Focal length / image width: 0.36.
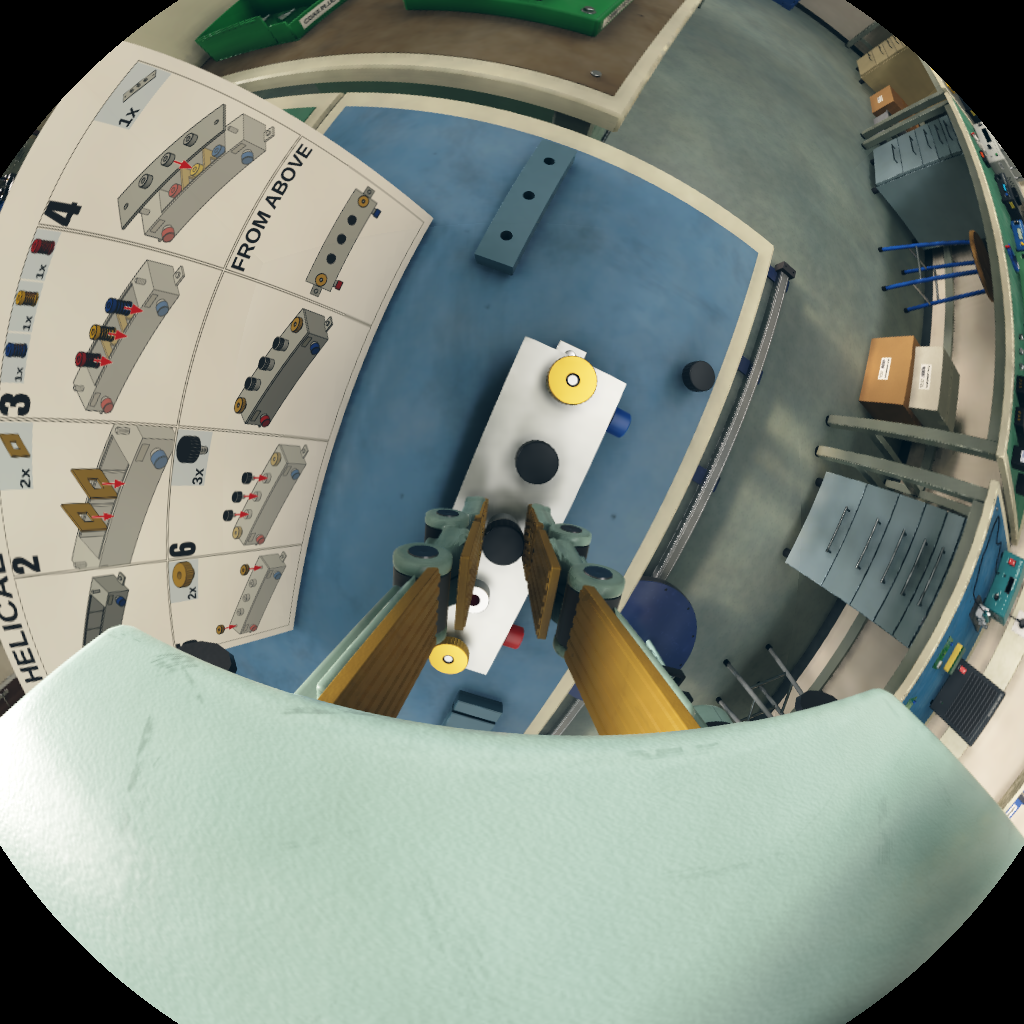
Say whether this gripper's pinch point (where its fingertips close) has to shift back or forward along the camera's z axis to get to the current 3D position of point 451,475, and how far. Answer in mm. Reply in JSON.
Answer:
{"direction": "forward", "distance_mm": 100}

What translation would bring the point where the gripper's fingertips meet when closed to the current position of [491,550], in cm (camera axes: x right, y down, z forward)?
(-0.8, 0.7, 1.4)

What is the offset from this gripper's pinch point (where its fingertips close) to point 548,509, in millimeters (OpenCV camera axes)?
(25, -16, 11)

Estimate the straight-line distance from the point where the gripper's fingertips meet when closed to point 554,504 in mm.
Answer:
58

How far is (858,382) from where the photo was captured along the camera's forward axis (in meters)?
1.075

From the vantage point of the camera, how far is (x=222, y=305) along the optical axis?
149 millimetres

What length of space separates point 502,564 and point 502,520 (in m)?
0.026

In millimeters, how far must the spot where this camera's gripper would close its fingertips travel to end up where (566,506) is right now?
63

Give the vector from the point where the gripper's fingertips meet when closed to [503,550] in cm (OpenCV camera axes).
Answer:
(-0.1, 0.7, 1.4)

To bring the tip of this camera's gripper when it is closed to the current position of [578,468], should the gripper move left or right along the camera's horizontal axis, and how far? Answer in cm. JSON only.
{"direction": "right", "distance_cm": 4.7}

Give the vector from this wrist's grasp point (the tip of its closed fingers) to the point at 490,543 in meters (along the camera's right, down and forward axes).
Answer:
(-0.009, 0.003, 0.013)

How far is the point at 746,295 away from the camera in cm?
25.9

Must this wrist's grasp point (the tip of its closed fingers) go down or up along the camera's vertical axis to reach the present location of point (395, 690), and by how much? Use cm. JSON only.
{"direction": "down", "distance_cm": 3.1}

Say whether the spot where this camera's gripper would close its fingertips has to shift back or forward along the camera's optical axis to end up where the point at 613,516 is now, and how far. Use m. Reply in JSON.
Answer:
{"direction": "forward", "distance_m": 0.113}

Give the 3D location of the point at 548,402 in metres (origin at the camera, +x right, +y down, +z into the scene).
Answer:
(0.023, -0.069, 0.225)

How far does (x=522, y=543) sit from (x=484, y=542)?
22 millimetres

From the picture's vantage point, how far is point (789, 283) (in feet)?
3.196

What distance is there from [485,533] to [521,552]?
0.94 inches

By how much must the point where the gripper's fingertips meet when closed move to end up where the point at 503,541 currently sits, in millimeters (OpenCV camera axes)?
(-1, 2, 12)

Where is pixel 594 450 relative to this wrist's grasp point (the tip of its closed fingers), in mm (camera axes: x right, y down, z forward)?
(58, -55, 35)
